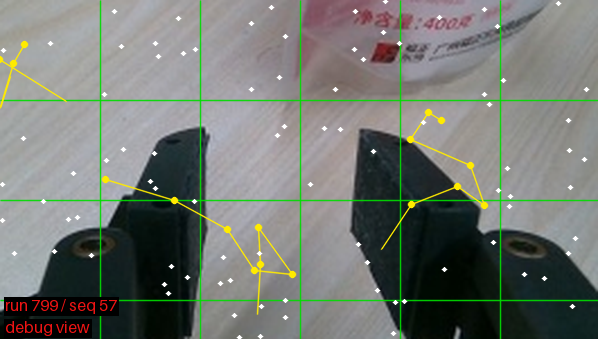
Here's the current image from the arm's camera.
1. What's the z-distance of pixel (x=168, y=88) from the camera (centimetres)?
17.2 cm
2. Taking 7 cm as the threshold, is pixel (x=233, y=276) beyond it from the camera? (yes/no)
Yes
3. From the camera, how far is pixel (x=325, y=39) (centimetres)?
15.8 cm
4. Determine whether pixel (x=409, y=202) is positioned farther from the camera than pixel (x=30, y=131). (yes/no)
No
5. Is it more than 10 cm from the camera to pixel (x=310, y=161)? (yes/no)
Yes
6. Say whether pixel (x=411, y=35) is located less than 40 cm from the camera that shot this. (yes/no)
Yes
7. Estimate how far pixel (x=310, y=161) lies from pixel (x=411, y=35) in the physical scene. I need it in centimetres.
5.1 cm
